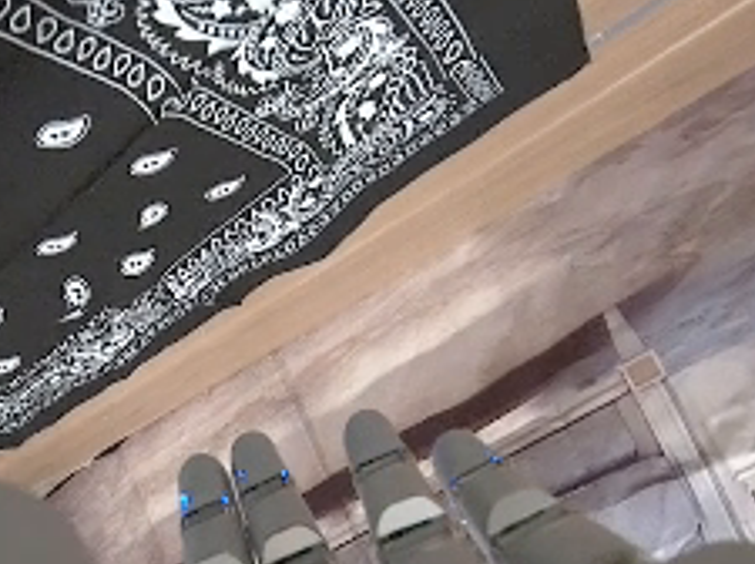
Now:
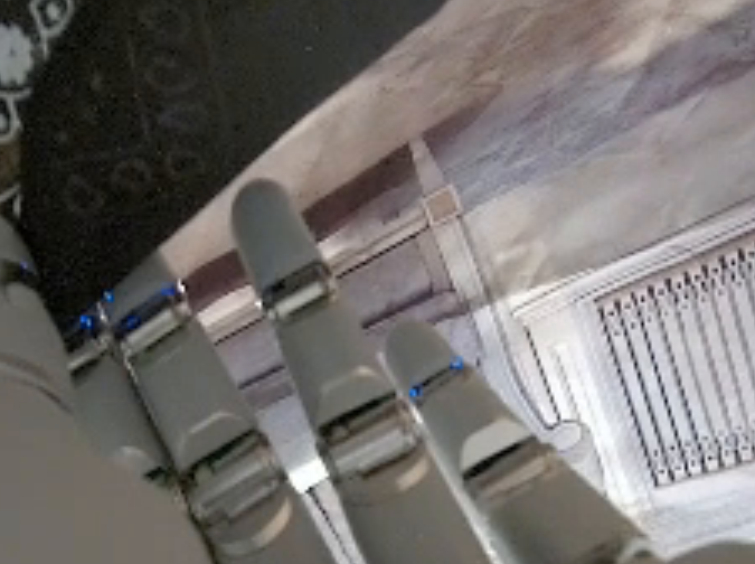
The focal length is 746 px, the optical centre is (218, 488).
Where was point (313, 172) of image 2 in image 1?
[502, 346]
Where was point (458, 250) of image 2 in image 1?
[665, 414]
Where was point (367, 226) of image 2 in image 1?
[560, 394]
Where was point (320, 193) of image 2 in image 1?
[511, 364]
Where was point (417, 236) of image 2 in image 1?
[618, 401]
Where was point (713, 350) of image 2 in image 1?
out of view
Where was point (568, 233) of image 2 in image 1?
out of view
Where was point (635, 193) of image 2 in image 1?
out of view
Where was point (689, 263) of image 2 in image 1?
out of view
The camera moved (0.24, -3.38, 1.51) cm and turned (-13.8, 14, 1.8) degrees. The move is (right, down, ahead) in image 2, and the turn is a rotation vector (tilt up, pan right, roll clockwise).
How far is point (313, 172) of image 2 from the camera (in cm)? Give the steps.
Same point in image 1: (502, 346)
Lens distortion: small, but non-square pixels can throw off triangulation
Estimated depth ≈ 69.6 cm
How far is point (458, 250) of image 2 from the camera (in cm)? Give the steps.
Same point in image 1: (665, 414)
Lens distortion: small, but non-square pixels can throw off triangulation
Estimated depth ≈ 66.3 cm
